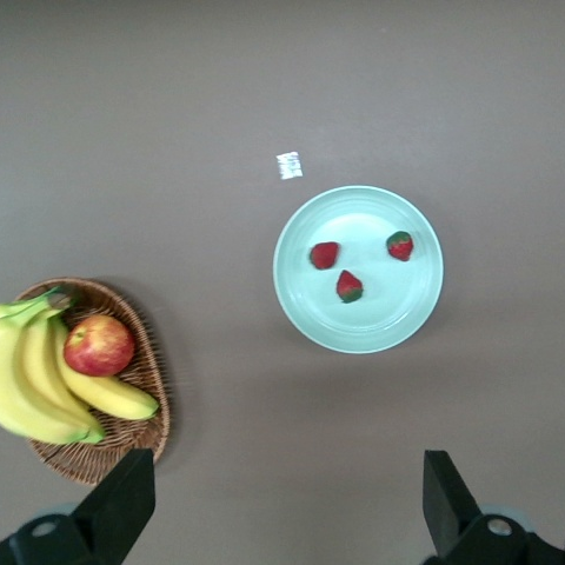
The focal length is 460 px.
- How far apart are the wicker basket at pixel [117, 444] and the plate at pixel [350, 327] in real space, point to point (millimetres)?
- About 358 millimetres apart.
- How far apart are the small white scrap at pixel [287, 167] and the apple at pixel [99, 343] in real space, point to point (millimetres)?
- About 306 millimetres apart.
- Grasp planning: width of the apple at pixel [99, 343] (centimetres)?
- Probably around 7.8 centimetres.
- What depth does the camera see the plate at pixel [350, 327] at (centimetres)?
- It's 55.9 centimetres away.
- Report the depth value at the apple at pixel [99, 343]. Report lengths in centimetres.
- It's roughly 53.7 centimetres from the lens.
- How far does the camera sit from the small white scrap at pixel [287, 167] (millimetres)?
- I'd estimate 548 millimetres.
